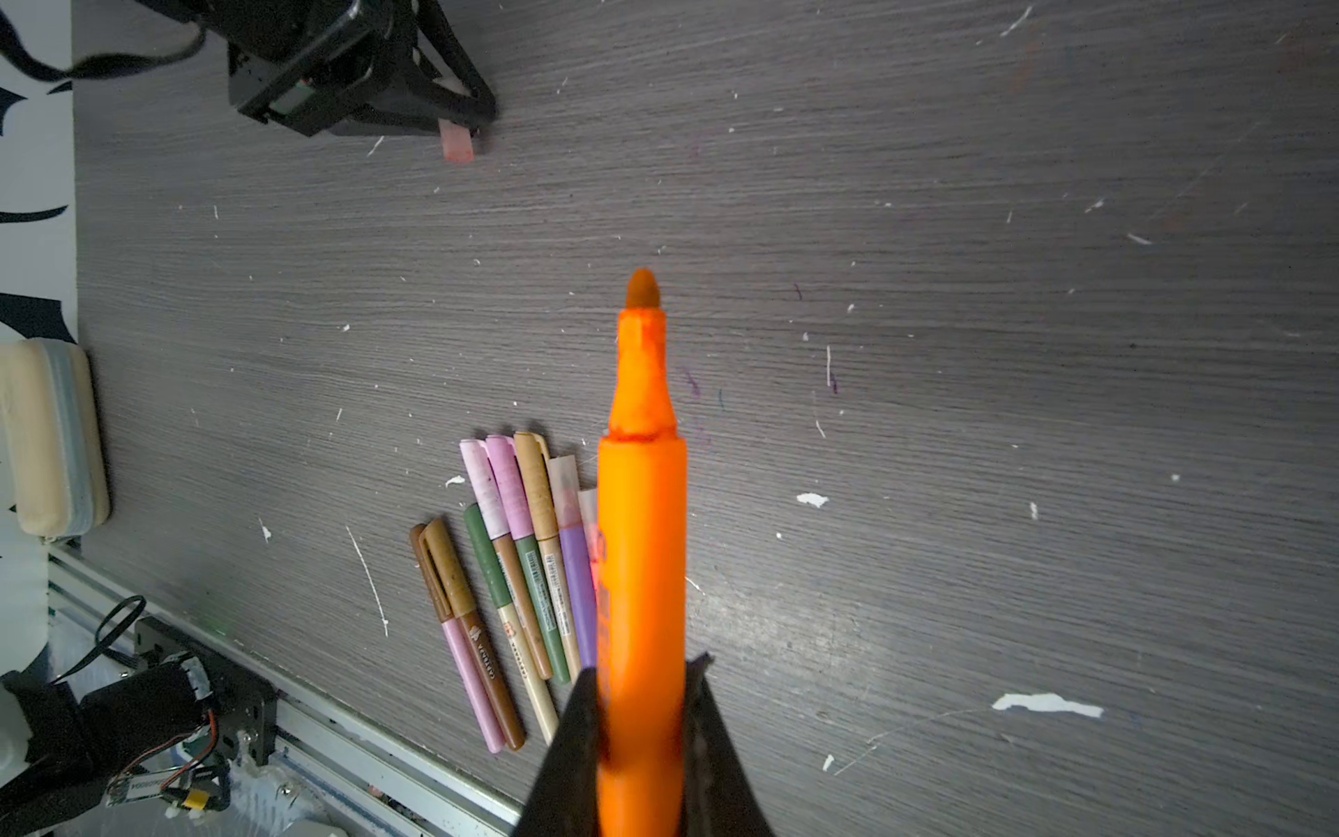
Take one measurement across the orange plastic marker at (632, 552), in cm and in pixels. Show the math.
Real size ~ 1.3 cm
Edges: (604, 552), (685, 552)
Size in pixels = 685 - 604 = 81 px
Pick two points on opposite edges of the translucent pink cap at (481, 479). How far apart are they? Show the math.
Real size ~ 5.6 cm
Edges: (470, 439), (498, 537)
Size in pixels = sqrt((498 - 470)**2 + (537 - 439)**2) = 102 px
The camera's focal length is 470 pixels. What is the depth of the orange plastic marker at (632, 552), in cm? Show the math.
Distance from the camera = focal length * real size / size in pixels = 470 * 1.3 / 81 = 7.5 cm
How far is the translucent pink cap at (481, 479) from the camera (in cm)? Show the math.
Distance from the camera = focal length * real size / size in pixels = 470 * 5.6 / 102 = 25.8 cm
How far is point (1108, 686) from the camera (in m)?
0.177
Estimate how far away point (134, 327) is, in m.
0.440
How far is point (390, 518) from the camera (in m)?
0.321
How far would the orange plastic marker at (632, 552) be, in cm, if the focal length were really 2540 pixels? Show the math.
Distance from the camera = focal length * real size / size in pixels = 2540 * 1.3 / 81 = 40.8 cm
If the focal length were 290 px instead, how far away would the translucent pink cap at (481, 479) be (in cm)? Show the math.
Distance from the camera = focal length * real size / size in pixels = 290 * 5.6 / 102 = 15.9 cm
